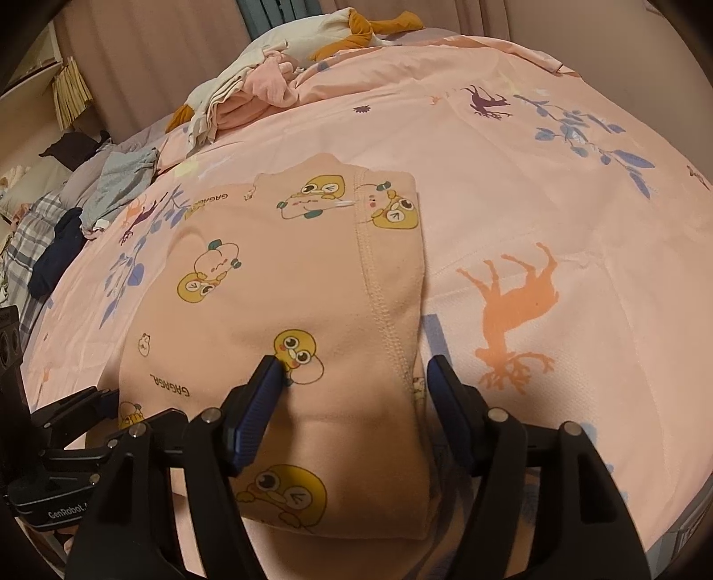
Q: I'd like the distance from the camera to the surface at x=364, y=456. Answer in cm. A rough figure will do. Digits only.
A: 9
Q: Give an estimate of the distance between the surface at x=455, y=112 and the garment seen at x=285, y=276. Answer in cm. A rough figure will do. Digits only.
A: 30
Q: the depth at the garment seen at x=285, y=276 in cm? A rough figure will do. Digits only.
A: 14
